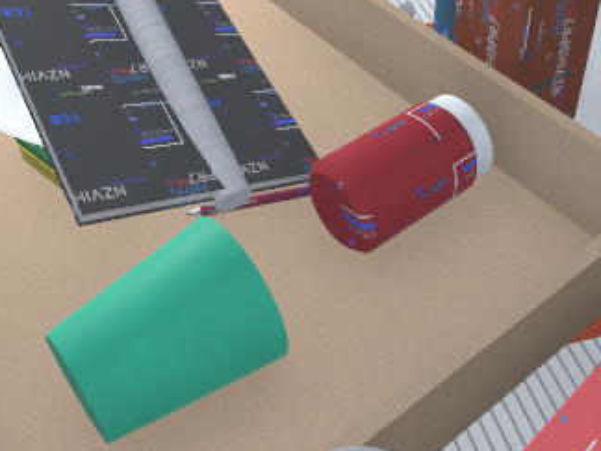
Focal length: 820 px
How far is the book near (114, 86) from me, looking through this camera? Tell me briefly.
The book near (114, 86) is at a depth of 53.4 cm.
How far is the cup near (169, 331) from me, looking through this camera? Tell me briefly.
The estimated depth of the cup near (169, 331) from the camera is 41.8 cm.
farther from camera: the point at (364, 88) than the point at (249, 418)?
Yes
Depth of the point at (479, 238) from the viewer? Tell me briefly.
The camera sees the point at (479, 238) at a depth of 54.3 cm.
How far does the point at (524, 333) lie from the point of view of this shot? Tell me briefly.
The point at (524, 333) has a depth from the camera of 42.8 cm.
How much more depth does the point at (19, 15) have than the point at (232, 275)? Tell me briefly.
The point at (19, 15) is farther from the camera than the point at (232, 275) by 11.6 cm.
